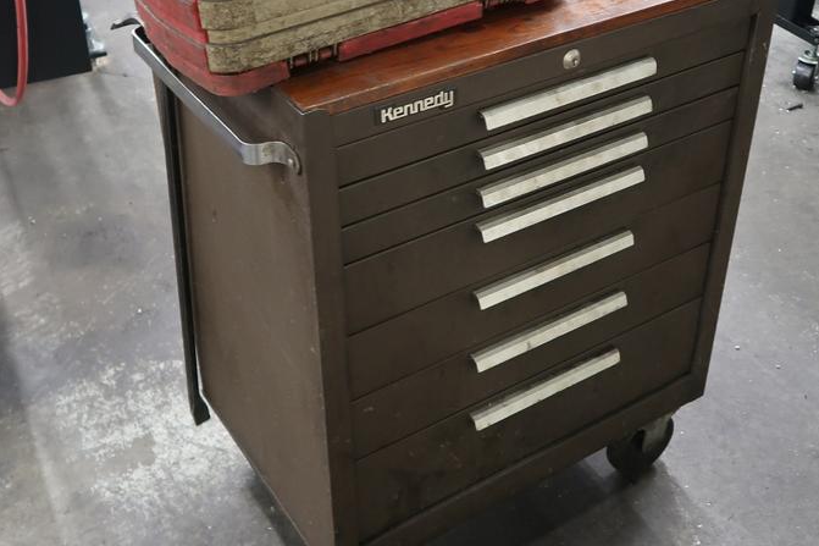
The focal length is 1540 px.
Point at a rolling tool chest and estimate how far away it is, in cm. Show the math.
Pixel: (468, 248)
Edge pixels: (199, 419), (765, 58)
Span in the image = √((765 − 199)² + (419 − 58)²) = 671 px
Actual span ≈ 88.2 cm
Depth = focal length × actual span / span in the image = 1540 × 88.2 / 671 = 202.4 cm
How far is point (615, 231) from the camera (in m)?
2.11
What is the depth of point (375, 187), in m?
1.82
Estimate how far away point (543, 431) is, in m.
2.22
